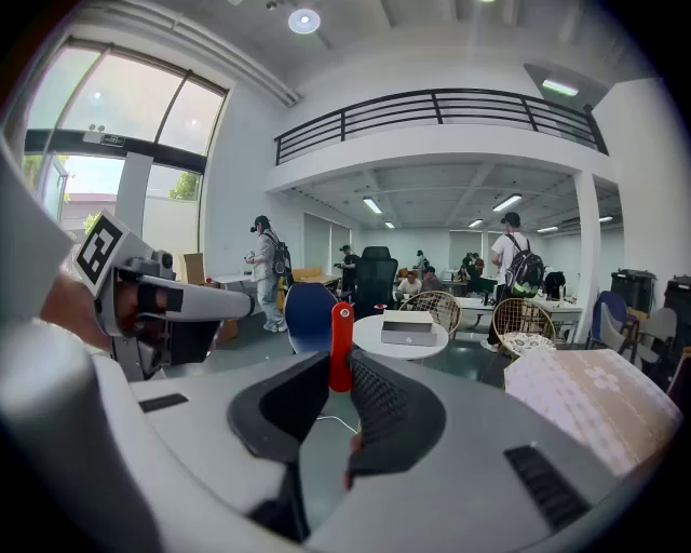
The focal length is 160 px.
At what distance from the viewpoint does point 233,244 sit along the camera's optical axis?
2.489 metres

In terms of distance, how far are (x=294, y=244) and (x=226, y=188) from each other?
197.2 cm

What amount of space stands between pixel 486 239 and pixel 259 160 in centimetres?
726.3

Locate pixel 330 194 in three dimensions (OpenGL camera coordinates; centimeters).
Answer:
(-35.9, 201.7, -395.6)

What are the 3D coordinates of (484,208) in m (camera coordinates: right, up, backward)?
(4.024, 1.849, -3.670)

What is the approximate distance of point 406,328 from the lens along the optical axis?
743 mm

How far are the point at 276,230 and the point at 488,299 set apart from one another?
12.791 feet

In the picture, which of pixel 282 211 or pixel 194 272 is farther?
pixel 282 211

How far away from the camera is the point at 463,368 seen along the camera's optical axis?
125.3 centimetres

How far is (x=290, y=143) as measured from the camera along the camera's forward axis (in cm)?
274.7

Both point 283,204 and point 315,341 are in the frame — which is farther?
point 283,204

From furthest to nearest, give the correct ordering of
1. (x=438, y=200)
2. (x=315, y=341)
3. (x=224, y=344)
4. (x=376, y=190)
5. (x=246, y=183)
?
(x=438, y=200) → (x=376, y=190) → (x=246, y=183) → (x=224, y=344) → (x=315, y=341)

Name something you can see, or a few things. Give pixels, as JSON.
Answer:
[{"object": "utility knife", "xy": [340, 336]}]

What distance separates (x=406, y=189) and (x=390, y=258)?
1871 mm

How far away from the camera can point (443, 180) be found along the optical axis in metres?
2.724

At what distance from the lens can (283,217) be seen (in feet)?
11.368

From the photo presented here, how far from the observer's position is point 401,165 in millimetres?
2423

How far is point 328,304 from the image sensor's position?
132.2 centimetres
